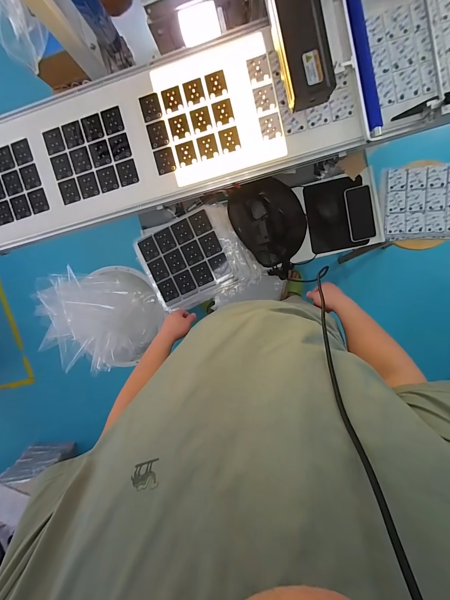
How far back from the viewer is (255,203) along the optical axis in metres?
0.85

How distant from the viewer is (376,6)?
64.5cm

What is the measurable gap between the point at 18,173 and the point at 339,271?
4.874 feet

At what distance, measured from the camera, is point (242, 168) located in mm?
724

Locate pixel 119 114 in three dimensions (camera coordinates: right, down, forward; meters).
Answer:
(-0.288, -0.508, 0.735)

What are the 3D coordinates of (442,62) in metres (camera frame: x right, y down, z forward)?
(0.523, -0.569, 0.644)

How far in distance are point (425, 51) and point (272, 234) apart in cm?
55.4

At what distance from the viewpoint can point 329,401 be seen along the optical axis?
25.9cm

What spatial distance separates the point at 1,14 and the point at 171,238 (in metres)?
0.64

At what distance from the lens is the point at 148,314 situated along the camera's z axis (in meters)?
1.20

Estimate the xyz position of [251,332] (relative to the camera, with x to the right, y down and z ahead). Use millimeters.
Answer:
(41, 50, 409)

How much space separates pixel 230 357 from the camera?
36.2 centimetres

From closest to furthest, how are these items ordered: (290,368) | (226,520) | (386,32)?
(226,520), (290,368), (386,32)

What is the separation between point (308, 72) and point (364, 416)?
64.9 centimetres

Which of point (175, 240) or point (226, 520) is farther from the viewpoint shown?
point (175, 240)

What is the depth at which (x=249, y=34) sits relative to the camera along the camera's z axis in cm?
67.8

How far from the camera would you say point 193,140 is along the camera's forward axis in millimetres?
720

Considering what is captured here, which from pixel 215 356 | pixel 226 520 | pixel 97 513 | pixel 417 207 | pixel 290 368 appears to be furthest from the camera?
pixel 417 207

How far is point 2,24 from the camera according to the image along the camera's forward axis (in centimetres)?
65.3

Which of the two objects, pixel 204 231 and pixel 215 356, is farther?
pixel 204 231

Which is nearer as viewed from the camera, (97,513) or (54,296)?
(97,513)

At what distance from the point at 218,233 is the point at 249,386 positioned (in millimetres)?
594

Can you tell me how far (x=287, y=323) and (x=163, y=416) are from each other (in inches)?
8.76
